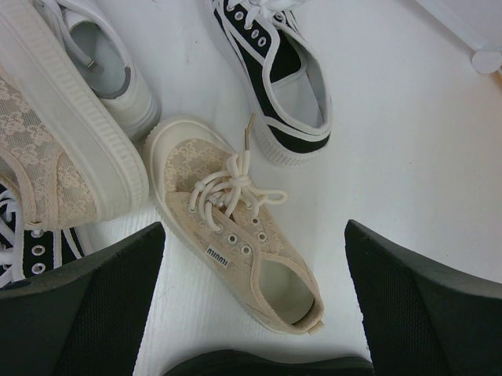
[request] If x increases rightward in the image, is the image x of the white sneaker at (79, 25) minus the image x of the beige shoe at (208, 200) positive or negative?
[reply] negative
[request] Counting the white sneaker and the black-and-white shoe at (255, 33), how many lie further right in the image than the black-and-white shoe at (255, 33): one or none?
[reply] none
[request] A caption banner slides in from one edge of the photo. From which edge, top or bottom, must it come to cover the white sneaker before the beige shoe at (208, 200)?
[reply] top
